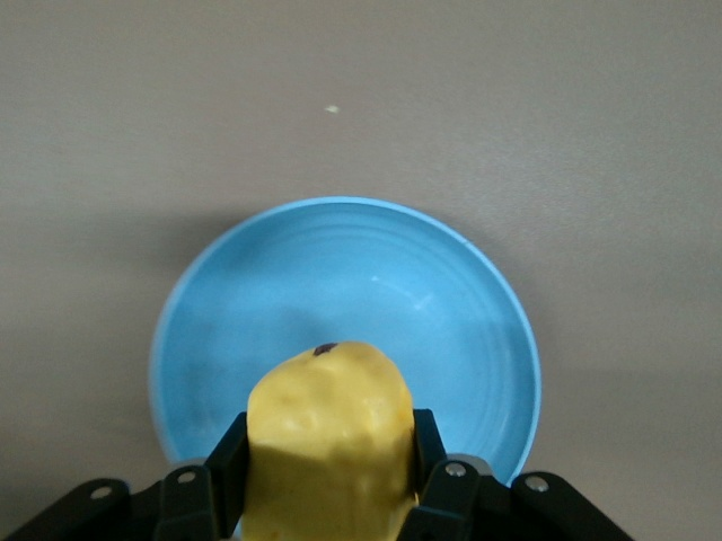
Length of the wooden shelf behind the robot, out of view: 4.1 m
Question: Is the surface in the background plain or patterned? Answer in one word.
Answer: Plain

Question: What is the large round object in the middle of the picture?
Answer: It is a blue plate or shallow bowl.

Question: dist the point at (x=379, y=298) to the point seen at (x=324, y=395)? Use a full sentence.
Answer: The distance of the point at (x=379, y=298) from the point seen at (x=324, y=395) is about 10.6 cm.

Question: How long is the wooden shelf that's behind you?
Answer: The wooden shelf behind me is 4.1 m long.

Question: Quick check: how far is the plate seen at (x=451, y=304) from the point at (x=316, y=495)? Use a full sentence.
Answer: The segment joining the plate seen at (x=451, y=304) and the point at (x=316, y=495) has a length of 12.6 cm.

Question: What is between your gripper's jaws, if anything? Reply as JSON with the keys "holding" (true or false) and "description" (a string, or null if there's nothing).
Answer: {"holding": true, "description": "a lumpy yellow object with a dark spot at its tip"}

